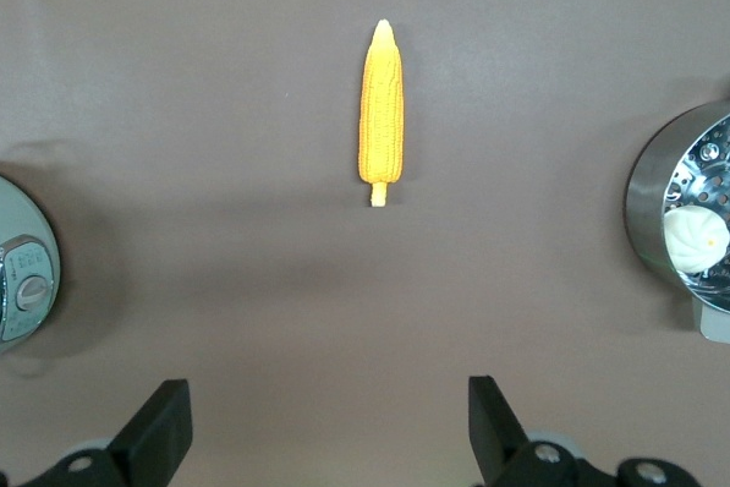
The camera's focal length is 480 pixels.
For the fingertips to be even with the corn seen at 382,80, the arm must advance 38 centimeters.
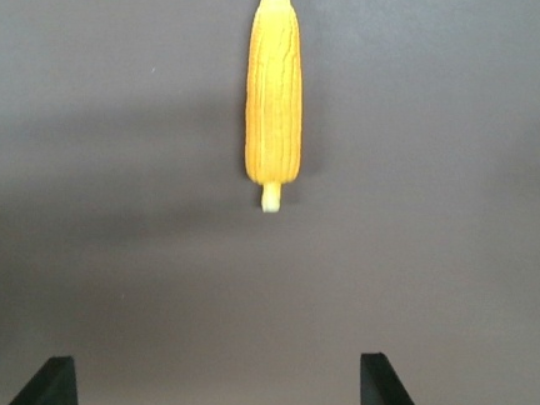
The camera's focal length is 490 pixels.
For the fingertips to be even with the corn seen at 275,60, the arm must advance 26 centimeters.
